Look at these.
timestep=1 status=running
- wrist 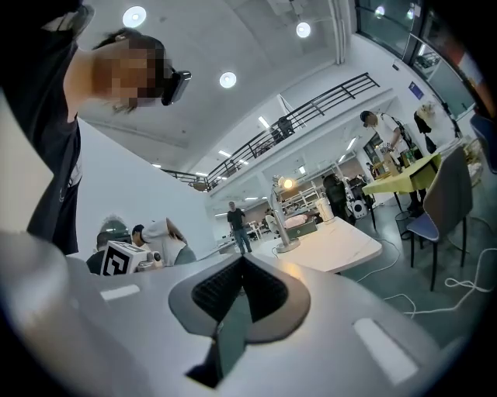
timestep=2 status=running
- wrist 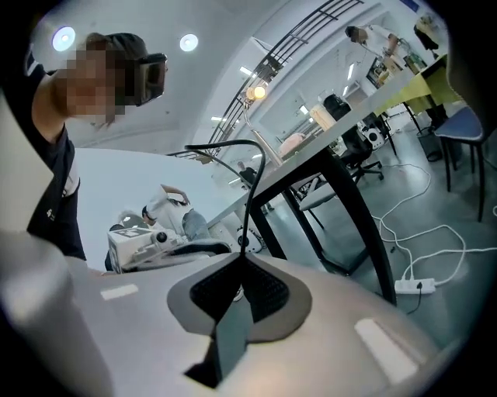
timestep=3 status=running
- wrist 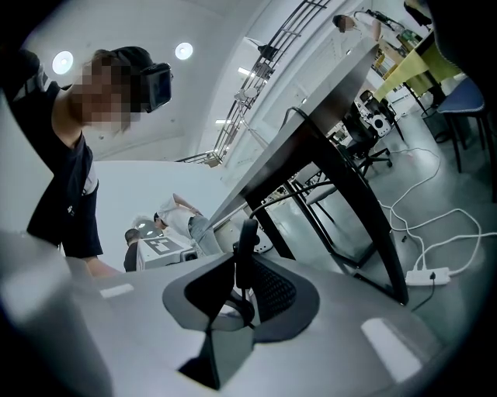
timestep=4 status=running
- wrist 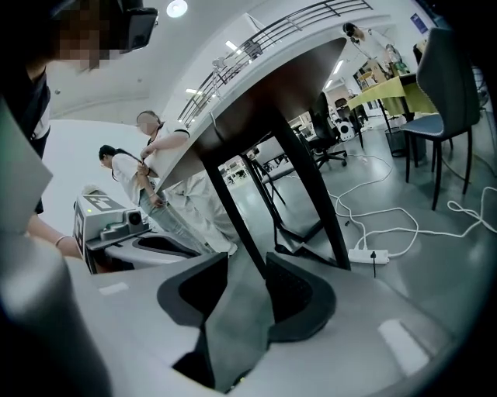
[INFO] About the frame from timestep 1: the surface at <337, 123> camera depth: 2.4 metres
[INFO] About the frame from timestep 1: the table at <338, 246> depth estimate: 0.4 metres
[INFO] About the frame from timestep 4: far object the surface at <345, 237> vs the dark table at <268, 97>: the surface at <345, 237>
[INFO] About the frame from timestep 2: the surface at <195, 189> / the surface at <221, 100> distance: 5.1 metres
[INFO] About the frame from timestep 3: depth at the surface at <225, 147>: 4.9 metres
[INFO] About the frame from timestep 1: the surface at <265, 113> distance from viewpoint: 4.9 metres
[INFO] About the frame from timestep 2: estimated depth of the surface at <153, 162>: 1.8 metres
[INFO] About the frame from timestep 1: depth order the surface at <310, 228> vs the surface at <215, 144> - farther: the surface at <215, 144>
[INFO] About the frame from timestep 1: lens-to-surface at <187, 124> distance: 4.5 metres
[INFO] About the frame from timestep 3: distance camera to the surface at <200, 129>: 5.0 metres
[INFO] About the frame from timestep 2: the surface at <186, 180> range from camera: 2.1 metres
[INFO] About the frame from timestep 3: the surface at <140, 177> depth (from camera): 1.7 metres
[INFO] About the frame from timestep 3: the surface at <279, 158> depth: 0.2 metres
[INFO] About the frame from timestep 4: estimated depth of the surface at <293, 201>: 1.3 metres
